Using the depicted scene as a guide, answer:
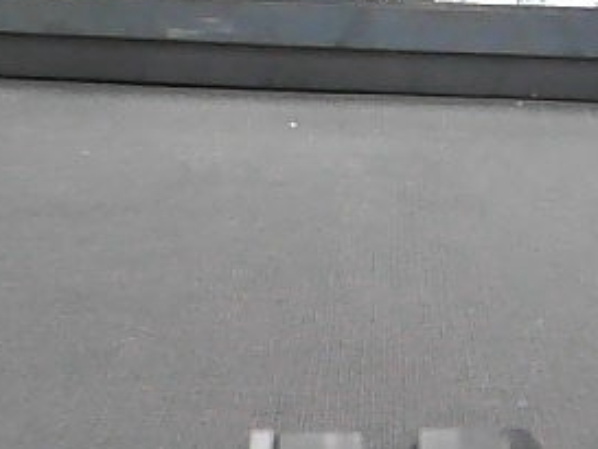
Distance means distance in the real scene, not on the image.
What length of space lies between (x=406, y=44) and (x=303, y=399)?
1.723ft

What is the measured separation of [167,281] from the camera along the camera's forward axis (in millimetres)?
574

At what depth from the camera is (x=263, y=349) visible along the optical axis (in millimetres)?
504

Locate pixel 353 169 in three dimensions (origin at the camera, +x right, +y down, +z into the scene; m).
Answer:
(0.038, -0.038, 0.752)

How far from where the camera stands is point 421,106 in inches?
35.64

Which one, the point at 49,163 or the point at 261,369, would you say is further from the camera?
the point at 49,163

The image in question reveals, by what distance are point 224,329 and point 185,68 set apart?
0.47 metres

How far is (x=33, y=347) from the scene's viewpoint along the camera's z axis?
1.657ft

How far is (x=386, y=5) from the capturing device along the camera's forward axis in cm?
92.0

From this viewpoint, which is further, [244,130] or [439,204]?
[244,130]

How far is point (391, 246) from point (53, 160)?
263mm

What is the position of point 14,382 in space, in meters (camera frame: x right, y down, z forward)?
(-0.120, 0.067, 0.475)

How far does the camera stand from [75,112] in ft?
2.87

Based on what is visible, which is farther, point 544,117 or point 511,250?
point 544,117

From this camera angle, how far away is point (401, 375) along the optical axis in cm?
48.0

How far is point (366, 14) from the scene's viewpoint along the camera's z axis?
3.018 ft

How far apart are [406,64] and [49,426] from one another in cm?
57.2

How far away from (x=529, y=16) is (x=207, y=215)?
38.9 cm

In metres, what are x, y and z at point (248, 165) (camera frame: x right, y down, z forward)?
(-0.034, -0.041, 0.759)

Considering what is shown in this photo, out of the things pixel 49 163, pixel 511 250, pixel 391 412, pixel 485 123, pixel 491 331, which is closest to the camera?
pixel 391 412

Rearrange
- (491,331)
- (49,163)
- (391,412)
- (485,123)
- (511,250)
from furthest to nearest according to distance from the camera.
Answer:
1. (485,123)
2. (49,163)
3. (511,250)
4. (491,331)
5. (391,412)

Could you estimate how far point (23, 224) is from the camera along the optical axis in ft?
2.12

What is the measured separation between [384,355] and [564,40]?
50.4 cm
